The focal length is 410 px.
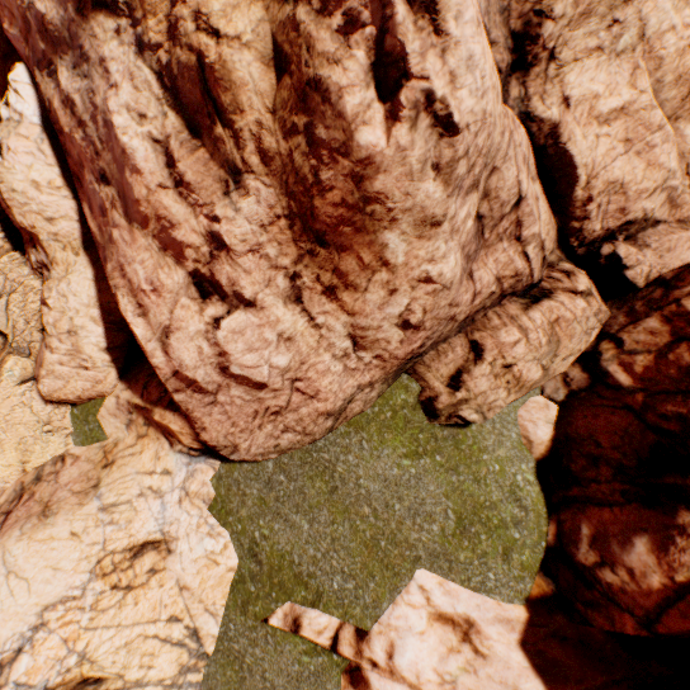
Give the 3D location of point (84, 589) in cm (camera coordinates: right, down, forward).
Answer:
(-383, 358, 569)

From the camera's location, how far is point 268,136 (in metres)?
4.43

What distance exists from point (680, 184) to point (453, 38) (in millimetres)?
4626

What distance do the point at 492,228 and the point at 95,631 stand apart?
7922 millimetres

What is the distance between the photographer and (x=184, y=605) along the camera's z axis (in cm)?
646

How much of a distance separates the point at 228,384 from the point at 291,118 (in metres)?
3.48

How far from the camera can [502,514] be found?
6049 mm

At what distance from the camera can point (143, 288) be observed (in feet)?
18.2

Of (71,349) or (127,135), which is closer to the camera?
(127,135)

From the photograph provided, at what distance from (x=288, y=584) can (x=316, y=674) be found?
1.44 metres

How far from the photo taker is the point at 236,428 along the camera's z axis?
20.7ft

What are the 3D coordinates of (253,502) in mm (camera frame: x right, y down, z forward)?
(-1561, 2669, 6696)

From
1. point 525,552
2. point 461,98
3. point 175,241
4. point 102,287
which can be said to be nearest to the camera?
point 461,98

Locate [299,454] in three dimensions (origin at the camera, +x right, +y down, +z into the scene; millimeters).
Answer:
(-743, 1789, 6507)

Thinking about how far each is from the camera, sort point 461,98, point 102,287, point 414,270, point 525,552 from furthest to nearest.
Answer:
point 102,287 > point 525,552 > point 414,270 > point 461,98

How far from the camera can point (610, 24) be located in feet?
16.4

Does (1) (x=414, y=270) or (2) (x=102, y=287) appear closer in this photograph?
(1) (x=414, y=270)

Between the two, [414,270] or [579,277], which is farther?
[579,277]

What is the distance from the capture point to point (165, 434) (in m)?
6.91

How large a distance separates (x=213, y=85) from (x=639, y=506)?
7.13 meters

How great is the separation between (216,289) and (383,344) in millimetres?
2361

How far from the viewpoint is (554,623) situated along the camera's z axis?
223 inches

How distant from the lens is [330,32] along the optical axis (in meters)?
3.85
